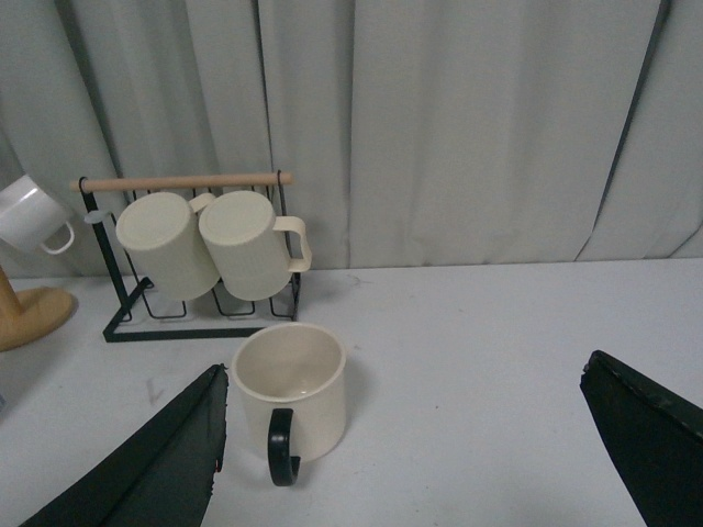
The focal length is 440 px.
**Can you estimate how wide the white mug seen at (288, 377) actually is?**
8.1 cm

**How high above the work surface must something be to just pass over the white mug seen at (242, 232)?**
17.1 cm

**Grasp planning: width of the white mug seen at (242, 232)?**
9.9 cm

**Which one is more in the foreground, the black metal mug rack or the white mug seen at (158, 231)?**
the white mug

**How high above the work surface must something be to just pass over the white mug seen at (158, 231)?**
17.2 cm

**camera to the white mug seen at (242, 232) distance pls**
43.0 cm

